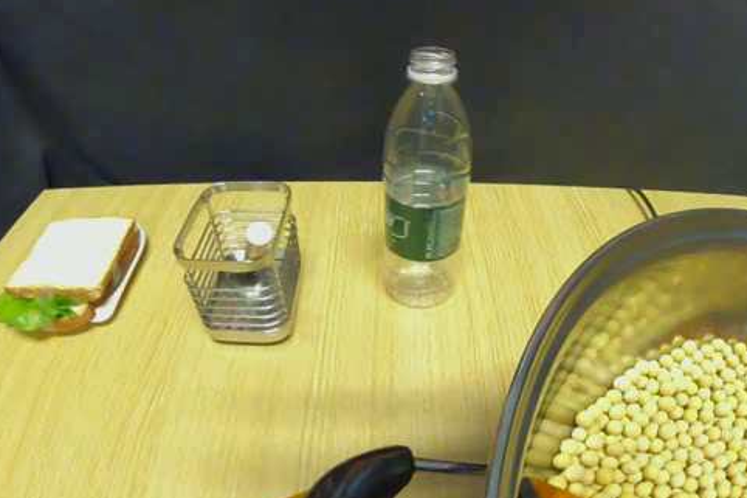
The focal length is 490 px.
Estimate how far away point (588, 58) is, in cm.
48.7
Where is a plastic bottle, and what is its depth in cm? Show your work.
Position in the image: (428, 141)
Opposite edges: (383, 176), (468, 176)
Size in pixels = 468 - 383 = 85 px
Real size ~ 5.7 cm
Distance = focal length * real size / size in pixels = 490 * 5.7 / 85 = 32.9 cm
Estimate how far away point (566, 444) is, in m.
0.157
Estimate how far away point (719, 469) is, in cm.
14.5
